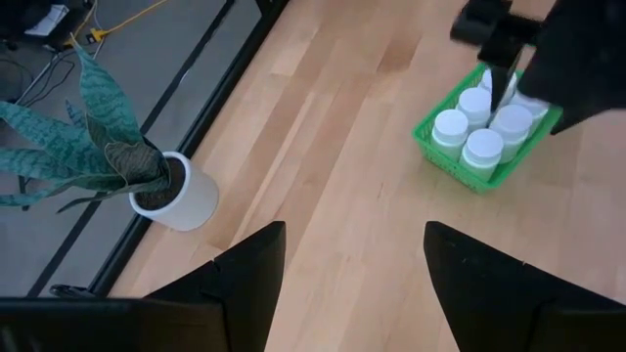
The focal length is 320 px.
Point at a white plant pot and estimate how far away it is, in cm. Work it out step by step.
Pixel: (183, 215)
Edge pixels: (156, 221), (199, 170)
Apparent size = sqrt((199 - 156)^2 + (221 - 170)^2) = 67 px
Actual size ≈ 8.7 cm
Depth = focal length * actual size / apparent size = 320 * 8.7 / 67 = 41.6 cm
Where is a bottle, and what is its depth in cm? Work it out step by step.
Pixel: (481, 154)
Edge pixels: (472, 172), (492, 131)
Apparent size = sqrt((492 - 472)^2 + (172 - 131)^2) = 46 px
Actual size ≈ 4.9 cm
Depth = focal length * actual size / apparent size = 320 * 4.9 / 46 = 34.1 cm
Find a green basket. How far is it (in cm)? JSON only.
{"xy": [481, 186], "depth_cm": 36.7}
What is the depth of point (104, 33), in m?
2.466
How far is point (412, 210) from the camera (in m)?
0.402
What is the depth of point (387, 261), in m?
0.382
